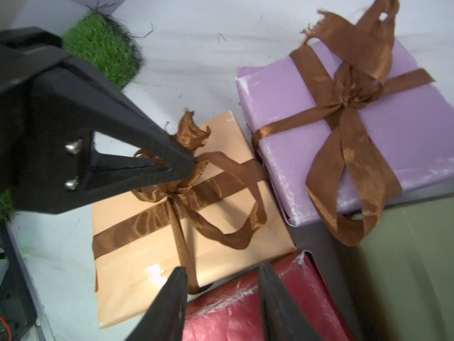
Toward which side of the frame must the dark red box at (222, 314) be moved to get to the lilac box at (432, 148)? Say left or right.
Right.

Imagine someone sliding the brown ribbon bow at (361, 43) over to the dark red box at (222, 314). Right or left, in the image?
Left.

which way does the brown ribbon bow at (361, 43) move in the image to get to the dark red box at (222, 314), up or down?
Down.

